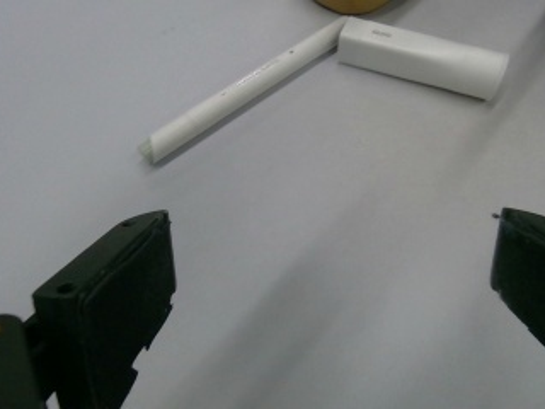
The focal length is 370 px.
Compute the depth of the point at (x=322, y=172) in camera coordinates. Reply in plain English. It's roughly 18.2 centimeters from the lens.
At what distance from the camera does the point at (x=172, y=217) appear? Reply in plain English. It's roughly 17.7 centimeters from the lens.
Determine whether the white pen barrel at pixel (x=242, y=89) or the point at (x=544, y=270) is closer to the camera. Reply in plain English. The point at (x=544, y=270) is nearer.
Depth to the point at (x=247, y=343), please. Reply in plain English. That's 14.7 centimeters.
